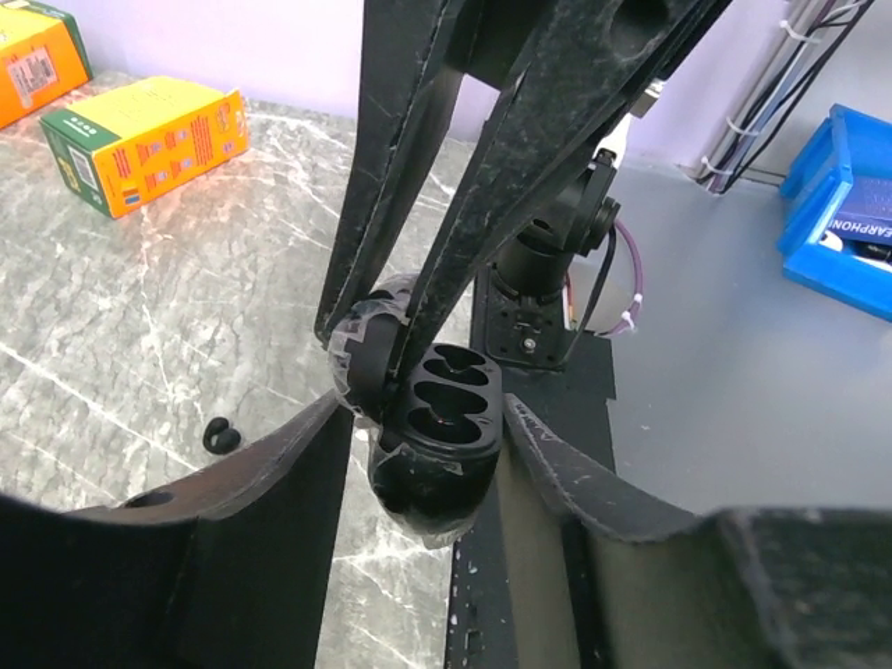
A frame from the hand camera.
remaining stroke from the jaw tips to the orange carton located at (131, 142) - 335 mm
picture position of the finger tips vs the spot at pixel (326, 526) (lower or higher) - Higher
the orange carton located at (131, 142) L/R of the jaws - Left
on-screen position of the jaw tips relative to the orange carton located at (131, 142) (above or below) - Below
